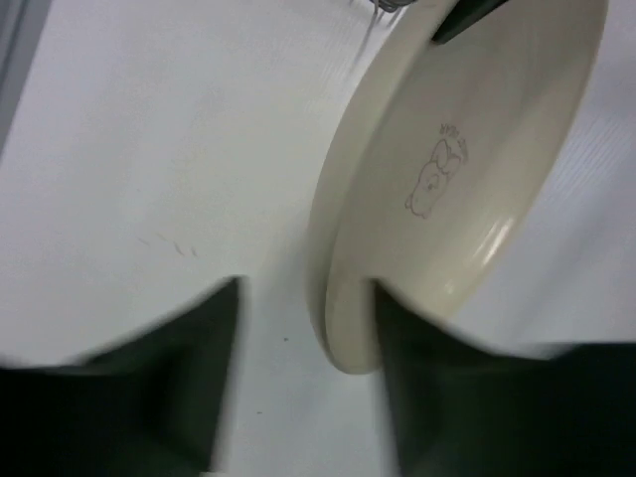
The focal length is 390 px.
How far must I push the gripper forward so the fingertips line up with the cream-white plate at (435, 171) in centimeters?
=> 6.1 centimetres
Should the hand be moved left or right to match up with the cream-white plate at (435, 171)?
=> Right
